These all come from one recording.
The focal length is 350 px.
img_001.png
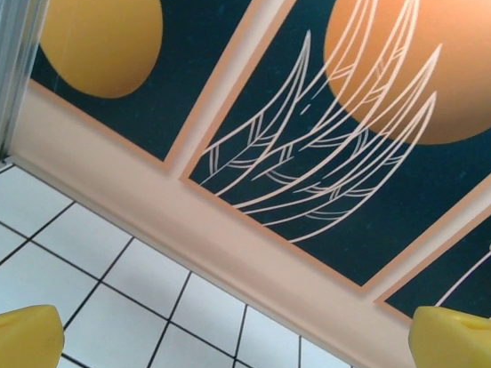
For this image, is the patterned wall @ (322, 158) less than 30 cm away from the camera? Nope
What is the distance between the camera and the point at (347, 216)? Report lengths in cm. 49.0
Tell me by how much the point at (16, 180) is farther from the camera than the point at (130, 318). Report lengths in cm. 6.5
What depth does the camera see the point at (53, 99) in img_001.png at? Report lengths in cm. 48.7
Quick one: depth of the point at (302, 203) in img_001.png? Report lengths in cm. 49.3
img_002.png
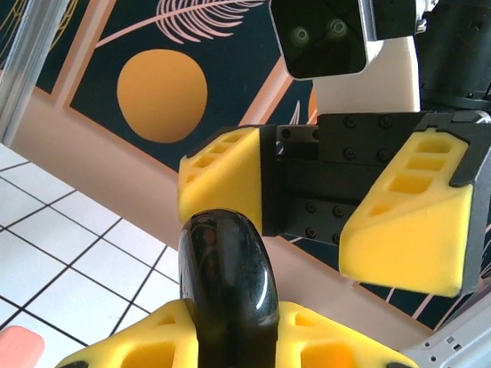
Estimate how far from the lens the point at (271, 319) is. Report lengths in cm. 7.4
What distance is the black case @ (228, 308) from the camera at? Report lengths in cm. 7.1
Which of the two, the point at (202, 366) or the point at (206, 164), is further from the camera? point at (206, 164)
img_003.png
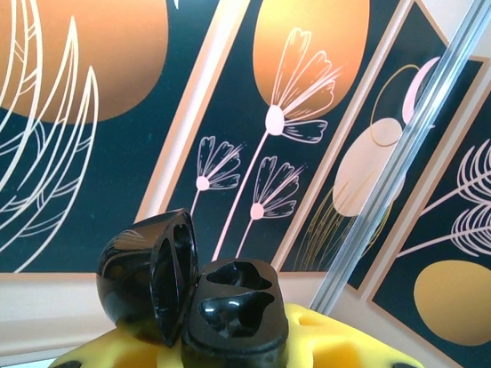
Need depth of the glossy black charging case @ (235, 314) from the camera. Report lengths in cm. 7.8
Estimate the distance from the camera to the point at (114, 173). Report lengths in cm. 44.9
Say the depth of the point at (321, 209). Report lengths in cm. 79.2
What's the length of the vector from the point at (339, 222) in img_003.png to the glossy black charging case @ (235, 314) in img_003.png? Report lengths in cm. 82.2
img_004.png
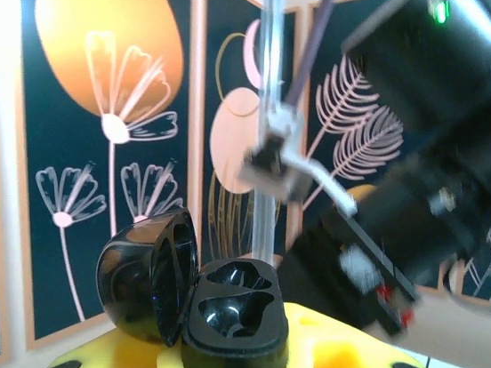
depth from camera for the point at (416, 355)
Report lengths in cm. 67.9
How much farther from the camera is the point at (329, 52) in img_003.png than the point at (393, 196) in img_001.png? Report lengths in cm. 13.5
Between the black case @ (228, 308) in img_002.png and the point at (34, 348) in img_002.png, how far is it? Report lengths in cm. 35.0
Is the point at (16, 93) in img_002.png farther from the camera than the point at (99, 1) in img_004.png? Yep
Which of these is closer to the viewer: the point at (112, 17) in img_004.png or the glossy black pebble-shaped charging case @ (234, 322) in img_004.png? glossy black pebble-shaped charging case @ (234, 322) in img_004.png
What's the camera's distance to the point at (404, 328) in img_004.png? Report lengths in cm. 16.1
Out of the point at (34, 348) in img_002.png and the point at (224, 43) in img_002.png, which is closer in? point at (34, 348) in img_002.png
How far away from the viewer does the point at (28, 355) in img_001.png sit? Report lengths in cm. 7.8
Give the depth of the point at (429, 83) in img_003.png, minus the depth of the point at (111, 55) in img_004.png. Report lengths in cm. 31.4
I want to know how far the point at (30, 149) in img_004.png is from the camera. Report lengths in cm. 44.6
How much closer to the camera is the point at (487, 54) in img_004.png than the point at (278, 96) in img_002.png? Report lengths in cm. 50.8
